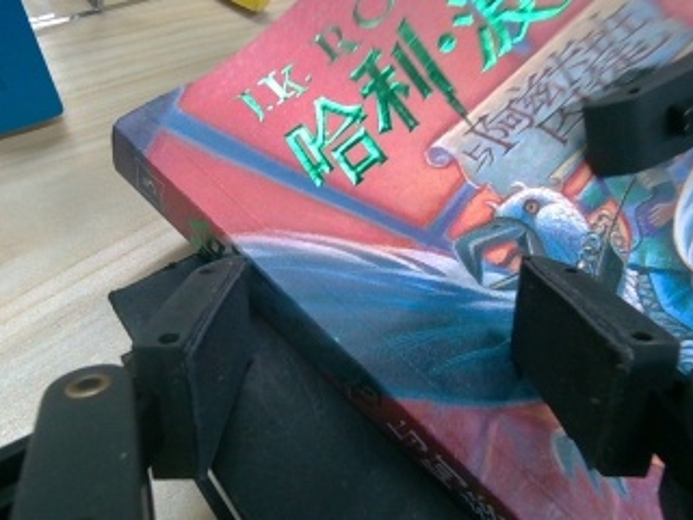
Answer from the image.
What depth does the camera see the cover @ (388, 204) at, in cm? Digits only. 10.7
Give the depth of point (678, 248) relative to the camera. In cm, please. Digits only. 12.2
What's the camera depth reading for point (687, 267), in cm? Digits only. 11.9
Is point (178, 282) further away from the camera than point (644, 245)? No
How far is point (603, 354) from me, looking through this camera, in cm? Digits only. 6.6
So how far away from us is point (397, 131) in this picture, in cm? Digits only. 11.9
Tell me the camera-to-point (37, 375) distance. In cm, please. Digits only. 12.3
